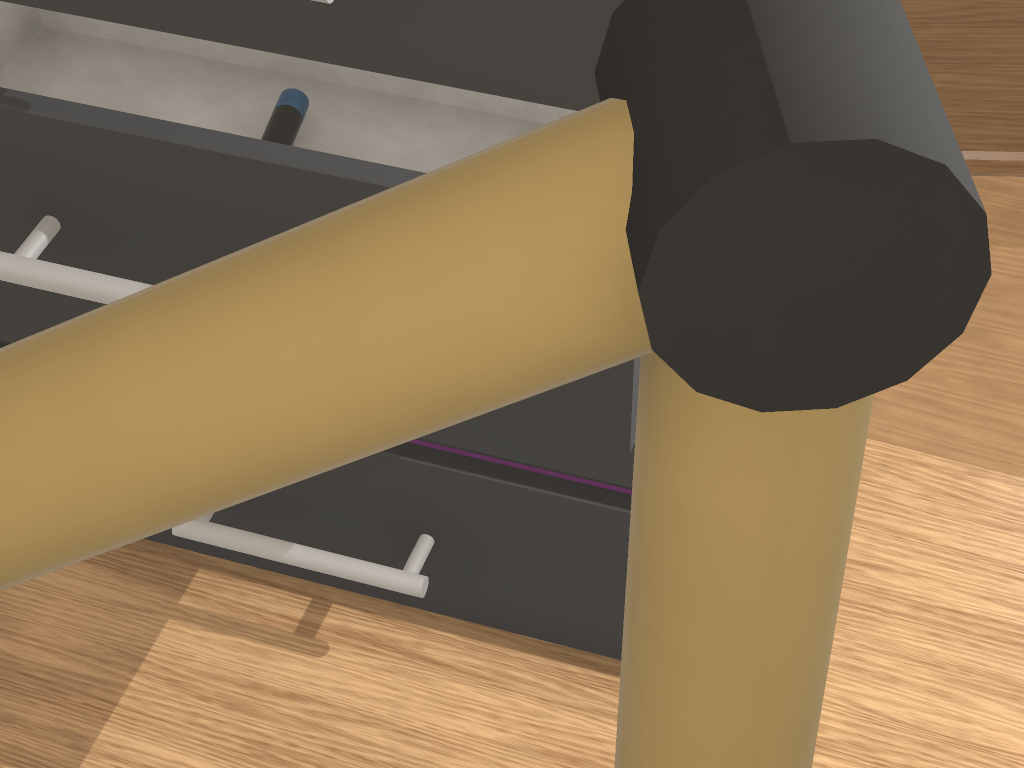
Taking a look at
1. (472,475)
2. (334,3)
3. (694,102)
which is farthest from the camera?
(472,475)

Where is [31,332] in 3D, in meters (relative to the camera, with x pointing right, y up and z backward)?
(-0.238, 0.026, -1.045)

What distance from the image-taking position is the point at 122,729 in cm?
104.9

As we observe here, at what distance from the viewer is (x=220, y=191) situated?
0.80 metres

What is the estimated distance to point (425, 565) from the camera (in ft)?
3.49

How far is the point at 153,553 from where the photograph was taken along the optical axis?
1.14 metres

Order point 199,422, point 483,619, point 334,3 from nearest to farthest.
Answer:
point 199,422 → point 334,3 → point 483,619

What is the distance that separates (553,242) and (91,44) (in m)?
0.56

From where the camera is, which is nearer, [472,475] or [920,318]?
[920,318]

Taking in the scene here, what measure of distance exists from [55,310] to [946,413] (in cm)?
173.2

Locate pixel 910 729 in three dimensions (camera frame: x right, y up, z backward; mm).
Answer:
(198, -172, -1047)

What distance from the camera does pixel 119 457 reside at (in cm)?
57.8

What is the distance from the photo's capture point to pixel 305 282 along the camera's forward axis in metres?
0.56

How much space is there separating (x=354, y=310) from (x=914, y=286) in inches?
5.68

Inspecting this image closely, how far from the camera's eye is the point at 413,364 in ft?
1.81

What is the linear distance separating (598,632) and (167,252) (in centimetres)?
33.7

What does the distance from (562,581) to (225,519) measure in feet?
0.60

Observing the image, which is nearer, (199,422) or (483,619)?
(199,422)

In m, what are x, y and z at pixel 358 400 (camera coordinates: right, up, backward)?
(-0.041, -0.004, -0.560)

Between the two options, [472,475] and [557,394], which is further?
[472,475]

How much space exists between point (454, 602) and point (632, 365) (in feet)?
1.05

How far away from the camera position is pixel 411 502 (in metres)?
1.04

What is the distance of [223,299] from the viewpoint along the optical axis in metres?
0.57
